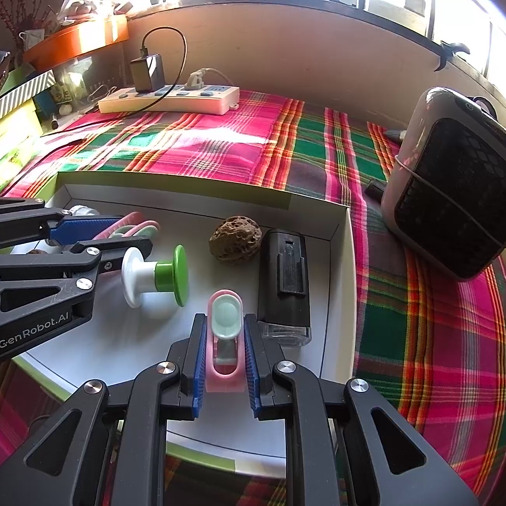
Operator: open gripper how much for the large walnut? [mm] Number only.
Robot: 31
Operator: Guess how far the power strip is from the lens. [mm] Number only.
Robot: 290
